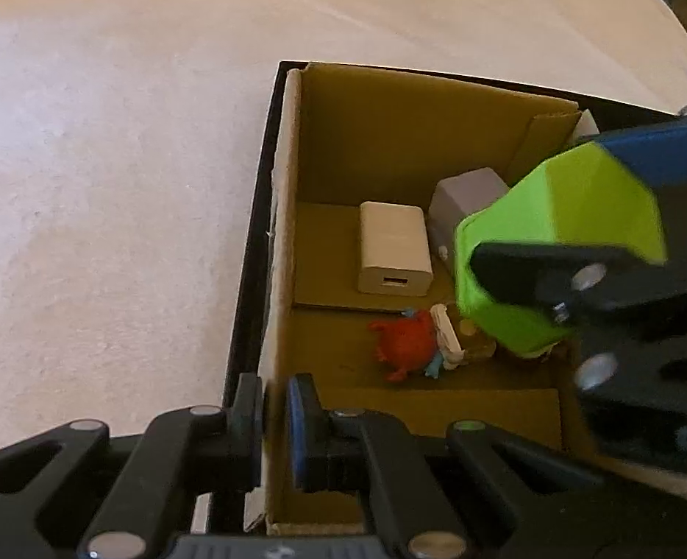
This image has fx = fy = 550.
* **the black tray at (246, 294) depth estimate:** 11 inches.
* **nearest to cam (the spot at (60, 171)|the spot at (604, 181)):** The spot at (604, 181).
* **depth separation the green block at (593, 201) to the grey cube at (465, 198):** 5 inches.
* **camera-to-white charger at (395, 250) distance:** 11 inches.
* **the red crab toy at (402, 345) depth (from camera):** 10 inches.
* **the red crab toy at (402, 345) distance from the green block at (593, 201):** 5 inches.
